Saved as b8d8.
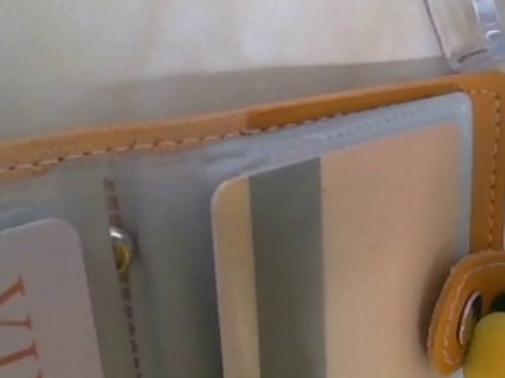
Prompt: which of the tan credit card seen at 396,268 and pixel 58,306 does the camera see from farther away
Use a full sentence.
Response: Comparing how far the tan credit card seen at 396,268 and pixel 58,306 are from the camera, the farther is the tan credit card seen at 396,268.

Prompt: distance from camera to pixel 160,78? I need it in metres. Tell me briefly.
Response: From the lens, pixel 160,78 is about 0.089m away.

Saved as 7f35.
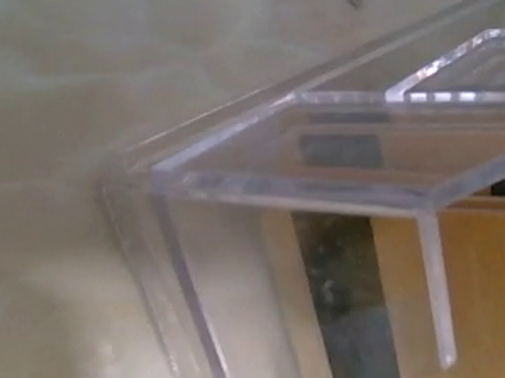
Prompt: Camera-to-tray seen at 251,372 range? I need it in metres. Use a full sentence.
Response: By my estimate, the tray seen at 251,372 is 0.120m from the camera.

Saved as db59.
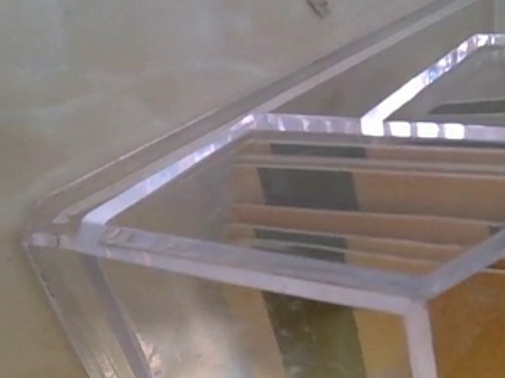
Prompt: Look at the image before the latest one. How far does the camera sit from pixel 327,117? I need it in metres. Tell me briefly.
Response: From the lens, pixel 327,117 is about 0.103m away.

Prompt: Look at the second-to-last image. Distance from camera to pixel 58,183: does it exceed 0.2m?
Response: no

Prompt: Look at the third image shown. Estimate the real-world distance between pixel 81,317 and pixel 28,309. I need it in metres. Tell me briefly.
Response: Going straight from pixel 81,317 to pixel 28,309 covers 0.007m.

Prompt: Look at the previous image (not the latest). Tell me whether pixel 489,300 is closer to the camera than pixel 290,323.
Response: yes

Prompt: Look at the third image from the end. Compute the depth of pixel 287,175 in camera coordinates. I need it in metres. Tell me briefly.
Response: The depth of pixel 287,175 is 0.085m.

